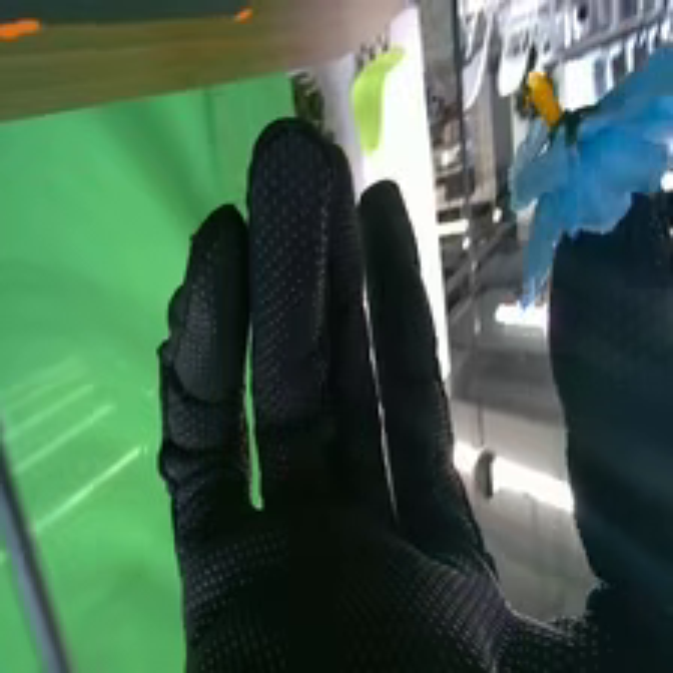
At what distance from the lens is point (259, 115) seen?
4.129 feet

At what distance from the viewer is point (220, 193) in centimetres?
118.8

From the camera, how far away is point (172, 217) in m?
1.109

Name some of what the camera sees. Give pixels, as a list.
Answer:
- blue flower [608, 157]

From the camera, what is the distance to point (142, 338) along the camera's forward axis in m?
1.085

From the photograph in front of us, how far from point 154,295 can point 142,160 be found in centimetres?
24.0

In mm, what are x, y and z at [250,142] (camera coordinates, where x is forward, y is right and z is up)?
(1244, -327, 396)

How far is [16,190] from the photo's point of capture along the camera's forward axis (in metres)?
0.905

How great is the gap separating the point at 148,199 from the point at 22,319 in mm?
374

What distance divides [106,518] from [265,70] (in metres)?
1.045

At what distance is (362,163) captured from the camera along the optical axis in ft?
8.181

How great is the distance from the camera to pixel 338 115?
2498 mm

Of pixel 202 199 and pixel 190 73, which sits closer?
pixel 190 73

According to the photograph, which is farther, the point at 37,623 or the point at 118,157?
the point at 118,157

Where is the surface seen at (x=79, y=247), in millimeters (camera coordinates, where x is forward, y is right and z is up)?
(985, -763, 143)

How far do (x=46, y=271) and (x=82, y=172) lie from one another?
186mm

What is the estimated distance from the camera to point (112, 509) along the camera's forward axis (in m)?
1.077

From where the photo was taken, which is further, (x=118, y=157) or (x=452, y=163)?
(x=452, y=163)
